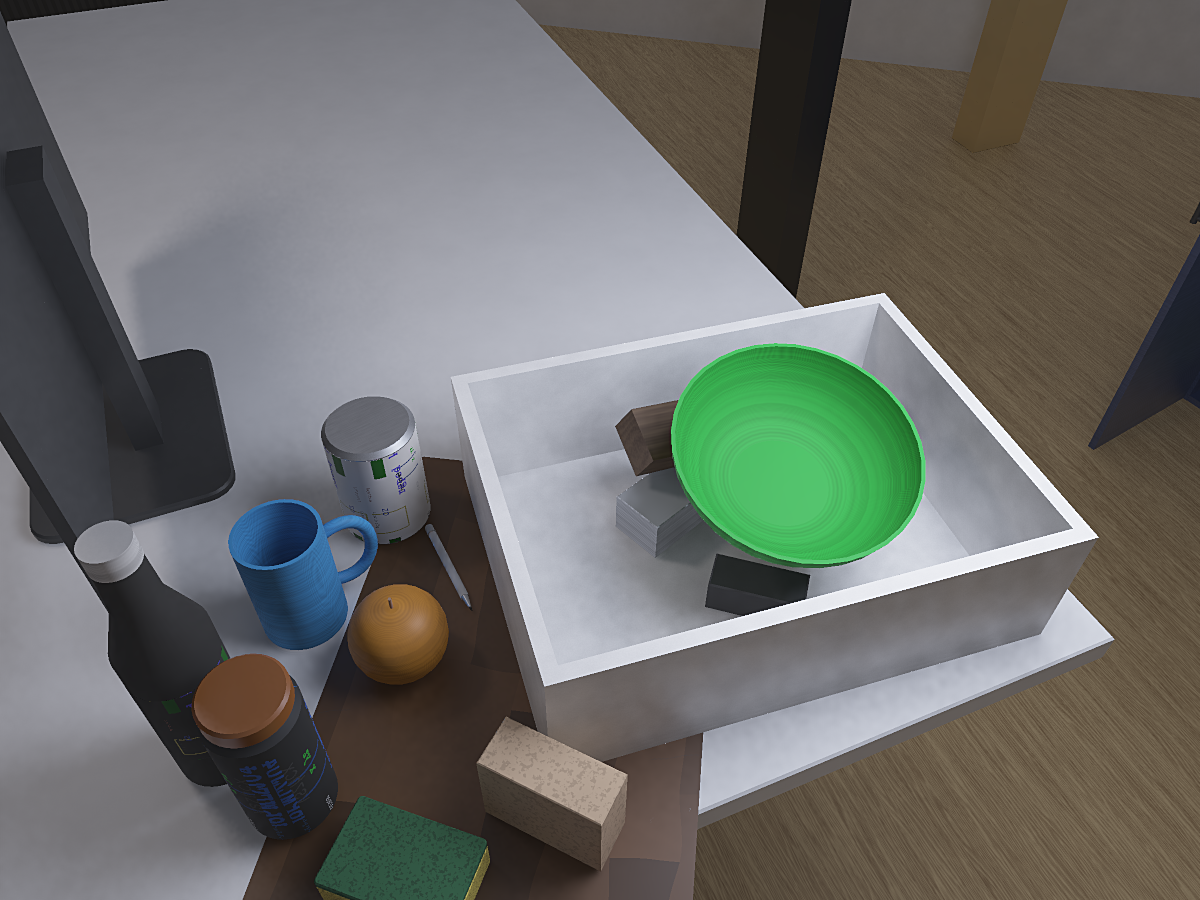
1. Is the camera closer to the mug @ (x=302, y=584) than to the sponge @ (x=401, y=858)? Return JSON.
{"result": false}
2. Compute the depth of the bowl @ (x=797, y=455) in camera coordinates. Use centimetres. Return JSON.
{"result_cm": 76.0}
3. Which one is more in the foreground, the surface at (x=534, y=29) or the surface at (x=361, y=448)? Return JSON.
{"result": "surface at (x=361, y=448)"}
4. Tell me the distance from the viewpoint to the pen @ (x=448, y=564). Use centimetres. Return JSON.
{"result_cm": 78.0}
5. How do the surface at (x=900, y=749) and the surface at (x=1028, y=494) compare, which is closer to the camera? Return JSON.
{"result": "surface at (x=1028, y=494)"}
